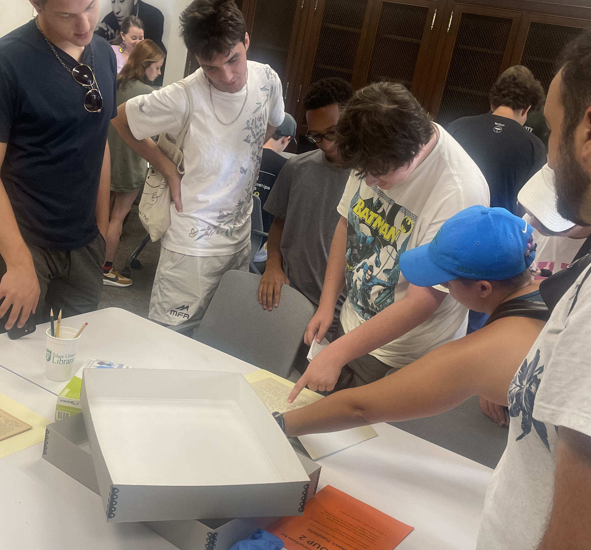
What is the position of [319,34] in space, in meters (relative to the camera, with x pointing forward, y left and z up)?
(5.87, -0.21, 2.14)

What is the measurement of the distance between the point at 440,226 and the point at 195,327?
105 cm

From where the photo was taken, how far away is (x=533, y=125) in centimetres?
413

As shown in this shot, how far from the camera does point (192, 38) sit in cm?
201

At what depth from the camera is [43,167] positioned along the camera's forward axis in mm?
1706

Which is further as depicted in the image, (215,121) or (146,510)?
(215,121)

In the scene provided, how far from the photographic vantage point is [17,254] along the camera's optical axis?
1.58m

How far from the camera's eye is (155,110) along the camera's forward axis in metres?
2.11

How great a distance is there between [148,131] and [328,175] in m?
0.64

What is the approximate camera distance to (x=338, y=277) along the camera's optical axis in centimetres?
200

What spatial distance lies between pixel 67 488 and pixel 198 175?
1269 millimetres

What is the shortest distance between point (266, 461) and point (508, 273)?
557 mm

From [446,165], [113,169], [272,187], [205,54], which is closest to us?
[446,165]

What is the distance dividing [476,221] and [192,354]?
2.79 ft

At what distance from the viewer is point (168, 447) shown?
1.14 meters

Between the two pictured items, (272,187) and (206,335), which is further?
(272,187)

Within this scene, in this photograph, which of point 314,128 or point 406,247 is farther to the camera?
point 314,128

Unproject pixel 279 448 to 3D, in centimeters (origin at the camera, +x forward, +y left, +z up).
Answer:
(115, 3, -31)

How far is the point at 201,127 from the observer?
2.11m

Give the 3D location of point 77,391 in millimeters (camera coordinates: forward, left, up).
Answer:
(1262, 432, -231)

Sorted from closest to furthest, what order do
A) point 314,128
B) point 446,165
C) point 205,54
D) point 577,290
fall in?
point 577,290 < point 446,165 < point 205,54 < point 314,128

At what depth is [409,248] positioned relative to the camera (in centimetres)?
166

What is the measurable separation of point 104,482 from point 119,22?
5213mm
